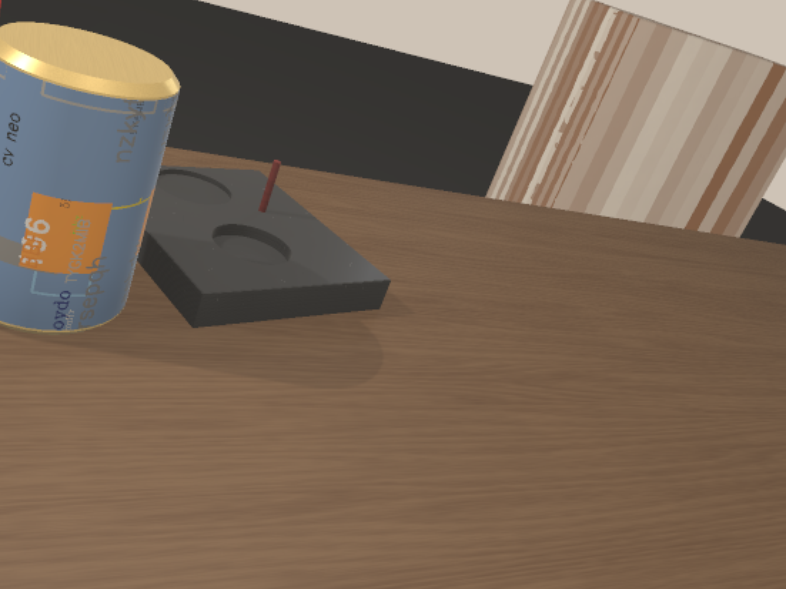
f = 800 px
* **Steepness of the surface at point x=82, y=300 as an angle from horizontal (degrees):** 90
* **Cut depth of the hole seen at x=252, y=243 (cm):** 0.7
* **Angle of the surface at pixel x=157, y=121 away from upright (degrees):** 0
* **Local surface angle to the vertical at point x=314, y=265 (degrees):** 90
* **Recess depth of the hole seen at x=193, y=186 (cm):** 0.3
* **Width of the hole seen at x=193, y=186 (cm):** 4.7
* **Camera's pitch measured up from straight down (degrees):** 66
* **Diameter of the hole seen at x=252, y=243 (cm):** 4.4
